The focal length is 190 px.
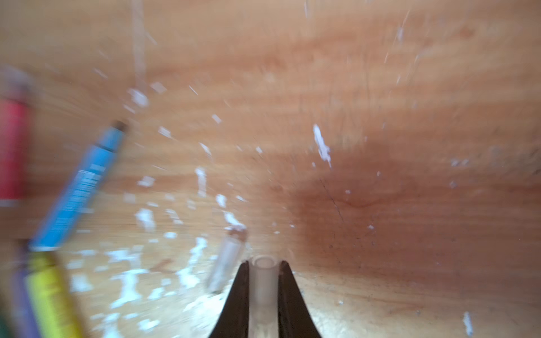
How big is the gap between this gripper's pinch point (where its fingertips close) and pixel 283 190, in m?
0.07

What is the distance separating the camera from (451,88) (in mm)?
141

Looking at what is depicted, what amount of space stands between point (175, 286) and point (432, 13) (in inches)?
11.47

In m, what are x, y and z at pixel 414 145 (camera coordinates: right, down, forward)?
(0.111, -0.013, 0.139)

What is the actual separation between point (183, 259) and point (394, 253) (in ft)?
0.52

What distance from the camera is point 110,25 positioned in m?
0.21

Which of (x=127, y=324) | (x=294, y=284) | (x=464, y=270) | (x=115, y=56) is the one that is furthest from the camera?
(x=115, y=56)

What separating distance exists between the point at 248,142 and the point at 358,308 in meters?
0.14

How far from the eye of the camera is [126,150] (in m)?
0.18

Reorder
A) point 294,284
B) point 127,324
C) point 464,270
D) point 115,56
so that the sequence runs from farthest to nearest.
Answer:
1. point 115,56
2. point 127,324
3. point 464,270
4. point 294,284

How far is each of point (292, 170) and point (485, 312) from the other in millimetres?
146

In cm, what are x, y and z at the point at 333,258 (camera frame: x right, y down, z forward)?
(5.0, 6.4, 13.7)

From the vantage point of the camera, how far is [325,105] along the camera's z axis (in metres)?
0.15

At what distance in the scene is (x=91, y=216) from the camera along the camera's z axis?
17.6 centimetres

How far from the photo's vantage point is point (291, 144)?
15.5 centimetres

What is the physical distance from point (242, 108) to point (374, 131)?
4.26 inches

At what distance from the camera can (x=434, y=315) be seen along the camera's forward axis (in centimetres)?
12.3

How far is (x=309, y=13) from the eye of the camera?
169 mm

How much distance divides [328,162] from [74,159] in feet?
0.80

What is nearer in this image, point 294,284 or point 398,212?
point 294,284

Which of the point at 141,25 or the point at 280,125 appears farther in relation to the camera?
the point at 141,25

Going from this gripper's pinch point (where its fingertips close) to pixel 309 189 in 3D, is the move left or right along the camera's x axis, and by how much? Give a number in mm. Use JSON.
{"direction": "right", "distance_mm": 36}

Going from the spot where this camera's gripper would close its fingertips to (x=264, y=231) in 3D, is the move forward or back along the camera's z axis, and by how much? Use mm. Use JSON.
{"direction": "forward", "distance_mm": 54}

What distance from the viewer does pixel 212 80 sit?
17.5 cm

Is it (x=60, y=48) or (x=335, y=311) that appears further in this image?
(x=60, y=48)

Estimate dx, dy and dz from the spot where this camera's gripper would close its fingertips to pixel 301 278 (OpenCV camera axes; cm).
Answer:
(2.8, 2.9, 4.4)

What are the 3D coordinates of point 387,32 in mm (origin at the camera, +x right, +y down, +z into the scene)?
(101, -100, 155)
